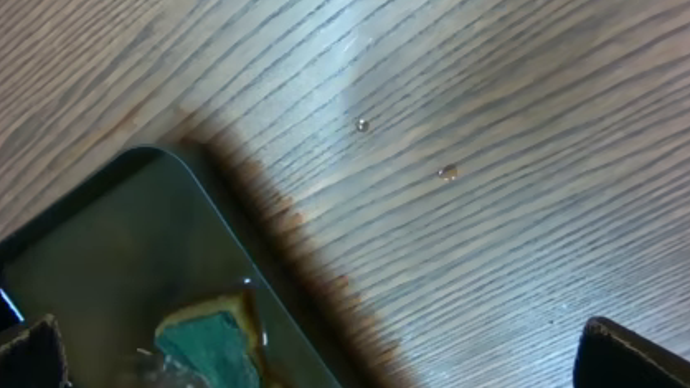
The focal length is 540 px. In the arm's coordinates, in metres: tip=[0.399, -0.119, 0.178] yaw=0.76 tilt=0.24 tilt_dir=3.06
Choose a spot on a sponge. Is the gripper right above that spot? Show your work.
Sponge: at (210, 337)
Going straight down, the gripper lands at: (378, 129)
Gap right in the picture ~ -0.082 m
Gap up in the picture ~ -0.108 m
Picture right, in the arm's axes = (cos(yaw), sin(yaw)) = (cos(0.76), sin(0.76)) = (0.725, 0.689)
Picture up, in the arm's axes = (-sin(yaw), cos(yaw)) = (-0.689, 0.725)
Move = gap right * picture right + gap up * picture up = -0.082 * (0.725, 0.689) + (-0.108) * (-0.689, 0.725) = (0.015, -0.135) m
New position = tip + move = (0.399, -0.119) + (0.015, -0.135) = (0.414, -0.254) m
Distance to move = sqrt(0.015**2 + (-0.135)**2) = 0.136 m
Lined up (within 0.02 m)? 0.136 >= 0.02, so no
